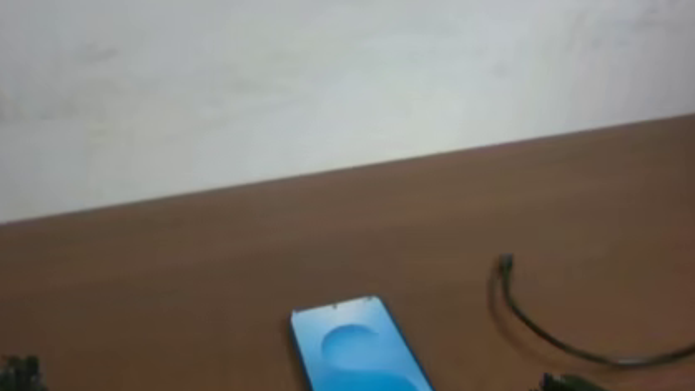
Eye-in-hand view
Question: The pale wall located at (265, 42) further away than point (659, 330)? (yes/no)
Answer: Yes.

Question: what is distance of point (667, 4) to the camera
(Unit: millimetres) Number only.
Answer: 703

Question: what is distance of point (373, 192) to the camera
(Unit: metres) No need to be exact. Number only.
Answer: 0.62

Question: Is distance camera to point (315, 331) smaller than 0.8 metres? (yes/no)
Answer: Yes.

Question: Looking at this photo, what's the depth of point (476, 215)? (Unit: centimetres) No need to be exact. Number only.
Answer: 56

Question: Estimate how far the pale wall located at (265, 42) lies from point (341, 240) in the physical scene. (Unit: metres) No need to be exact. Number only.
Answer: 0.23

